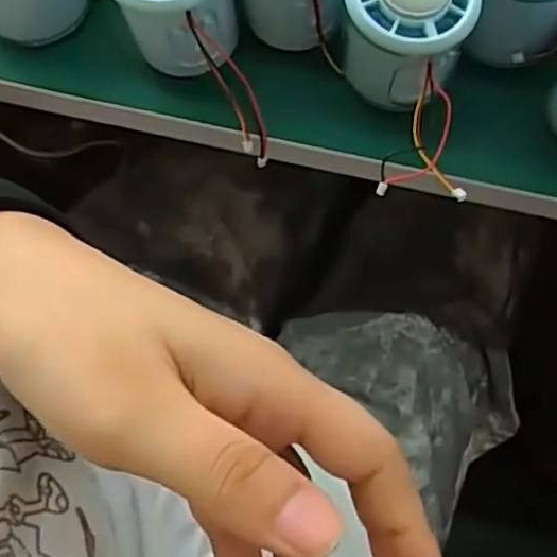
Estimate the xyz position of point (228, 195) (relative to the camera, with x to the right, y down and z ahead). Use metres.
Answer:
(-0.038, -0.065, 0.536)

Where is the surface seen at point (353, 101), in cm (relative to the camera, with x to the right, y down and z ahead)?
(3.7, -8.7, 32.9)

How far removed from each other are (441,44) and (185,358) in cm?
17.7

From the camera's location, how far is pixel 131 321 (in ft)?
0.580

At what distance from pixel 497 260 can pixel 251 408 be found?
37.0 centimetres

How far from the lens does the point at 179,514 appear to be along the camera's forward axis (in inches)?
13.06

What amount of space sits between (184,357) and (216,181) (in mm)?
368

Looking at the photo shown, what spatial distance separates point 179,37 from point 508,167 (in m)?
0.164

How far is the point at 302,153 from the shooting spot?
331mm

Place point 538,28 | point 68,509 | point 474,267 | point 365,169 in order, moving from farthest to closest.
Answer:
point 474,267, point 365,169, point 538,28, point 68,509

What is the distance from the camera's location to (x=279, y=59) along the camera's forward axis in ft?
1.121

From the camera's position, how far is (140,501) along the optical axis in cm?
33.0

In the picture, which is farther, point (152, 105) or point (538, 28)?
point (152, 105)

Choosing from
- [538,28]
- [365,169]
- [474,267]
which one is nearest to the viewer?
[538,28]

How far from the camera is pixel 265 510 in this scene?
15.3 centimetres

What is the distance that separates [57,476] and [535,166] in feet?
0.822

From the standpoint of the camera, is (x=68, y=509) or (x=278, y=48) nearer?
(x=68, y=509)

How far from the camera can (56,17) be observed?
13.94 inches

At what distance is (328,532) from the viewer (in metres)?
0.153

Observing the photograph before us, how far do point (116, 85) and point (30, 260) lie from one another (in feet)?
0.555

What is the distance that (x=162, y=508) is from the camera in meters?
0.331

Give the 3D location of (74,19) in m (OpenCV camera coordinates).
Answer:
(-0.103, -0.133, 0.358)

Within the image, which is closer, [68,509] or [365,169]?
[68,509]
